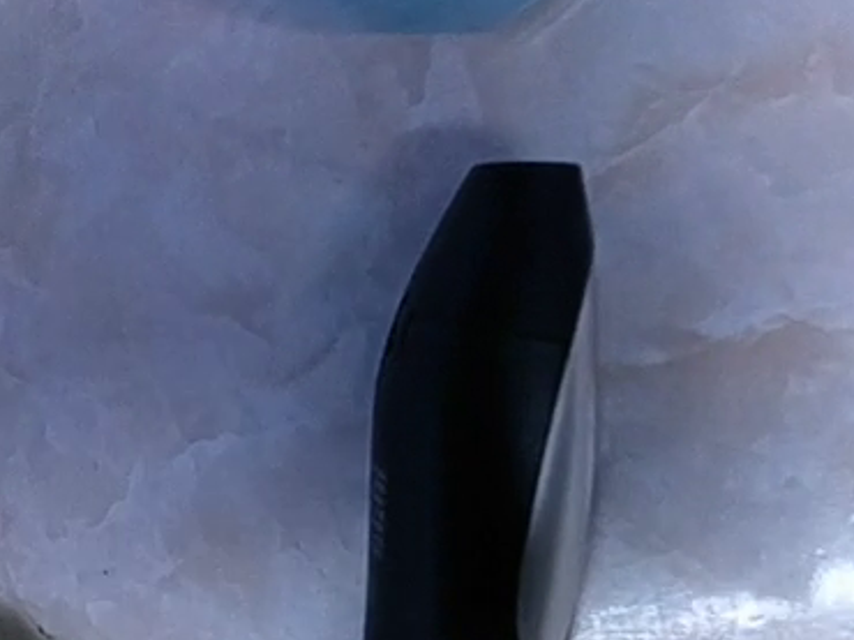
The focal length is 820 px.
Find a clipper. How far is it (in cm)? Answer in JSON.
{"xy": [478, 509], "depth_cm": 12.7}
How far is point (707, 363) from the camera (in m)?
0.152
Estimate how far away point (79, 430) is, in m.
0.178
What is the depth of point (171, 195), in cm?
16.3
